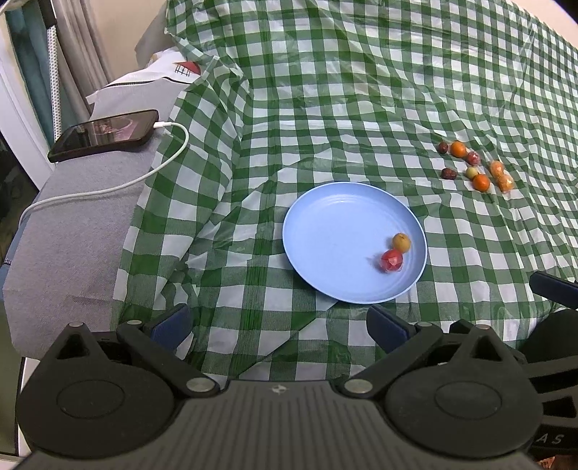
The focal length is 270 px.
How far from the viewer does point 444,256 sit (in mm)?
342

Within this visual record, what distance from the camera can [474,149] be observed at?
0.481m

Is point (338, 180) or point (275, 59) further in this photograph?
point (275, 59)

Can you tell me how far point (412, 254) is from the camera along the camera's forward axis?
0.335 metres

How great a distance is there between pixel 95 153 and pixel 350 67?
55.8 cm

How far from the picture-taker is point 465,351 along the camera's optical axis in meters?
0.065

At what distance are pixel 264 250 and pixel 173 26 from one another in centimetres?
59.5

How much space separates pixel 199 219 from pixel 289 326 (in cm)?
15.9

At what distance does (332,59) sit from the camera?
519 millimetres

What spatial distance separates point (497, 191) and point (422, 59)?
379 millimetres

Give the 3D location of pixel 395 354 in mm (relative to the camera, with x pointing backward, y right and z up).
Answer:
(-72, 35, -35)

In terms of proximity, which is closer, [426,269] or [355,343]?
[355,343]

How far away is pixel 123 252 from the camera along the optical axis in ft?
0.718

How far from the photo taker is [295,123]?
1.770ft

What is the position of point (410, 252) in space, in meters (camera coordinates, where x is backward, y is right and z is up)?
(-0.339, 0.177, -0.015)

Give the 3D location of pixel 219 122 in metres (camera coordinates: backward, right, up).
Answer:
(-0.433, -0.108, 0.209)

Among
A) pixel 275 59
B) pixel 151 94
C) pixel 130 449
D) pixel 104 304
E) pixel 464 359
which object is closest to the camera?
pixel 130 449

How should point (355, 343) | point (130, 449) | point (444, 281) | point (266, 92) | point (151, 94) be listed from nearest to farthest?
1. point (130, 449)
2. point (355, 343)
3. point (444, 281)
4. point (151, 94)
5. point (266, 92)

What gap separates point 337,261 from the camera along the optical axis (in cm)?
34.6

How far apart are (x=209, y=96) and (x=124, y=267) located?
340 millimetres

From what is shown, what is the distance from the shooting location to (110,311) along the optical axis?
17.9 cm

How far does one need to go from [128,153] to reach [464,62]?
797mm

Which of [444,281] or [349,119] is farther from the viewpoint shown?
[349,119]
